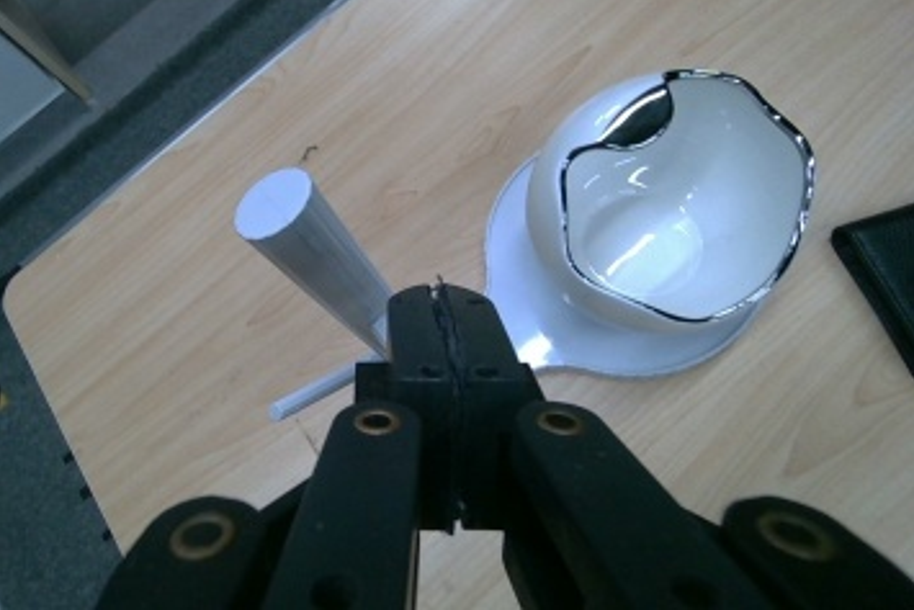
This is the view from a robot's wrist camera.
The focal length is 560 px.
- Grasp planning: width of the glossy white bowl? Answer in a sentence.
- For the glossy white bowl, the width is 13.4 cm.
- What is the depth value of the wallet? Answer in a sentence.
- Seen from the camera, the wallet lies at a depth of 30.9 cm.
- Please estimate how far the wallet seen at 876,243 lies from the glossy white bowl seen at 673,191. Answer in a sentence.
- The glossy white bowl seen at 673,191 lies at a distance from the wallet seen at 876,243 of about 10.8 cm.
